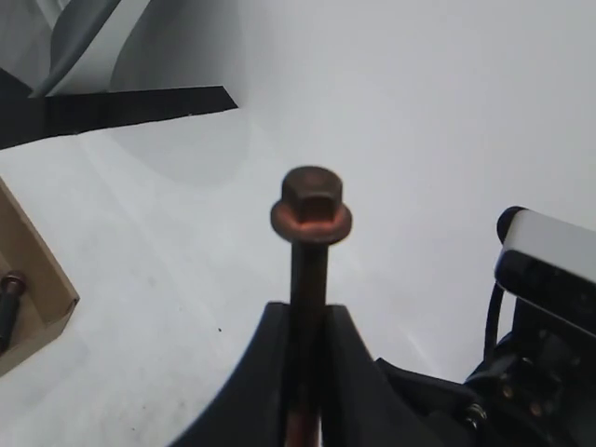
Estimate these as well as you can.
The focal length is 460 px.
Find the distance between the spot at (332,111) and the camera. 0.654 meters
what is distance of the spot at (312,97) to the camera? 0.666 meters
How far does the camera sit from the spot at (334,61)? 0.632 meters
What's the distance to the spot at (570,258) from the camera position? 0.190 meters
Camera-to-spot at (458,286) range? 0.602 meters
